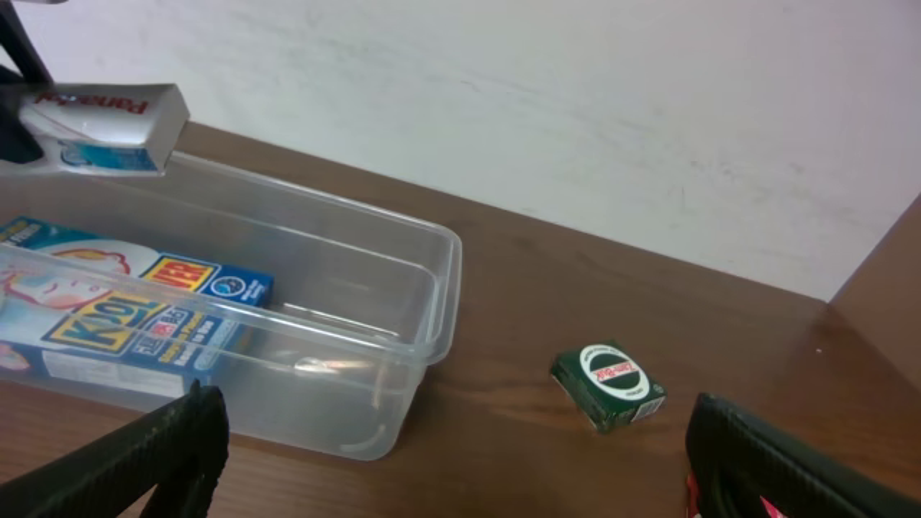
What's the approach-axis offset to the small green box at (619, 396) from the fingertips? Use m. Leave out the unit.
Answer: 0.19
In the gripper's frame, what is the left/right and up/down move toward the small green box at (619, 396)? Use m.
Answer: right 0.12, down 0.16
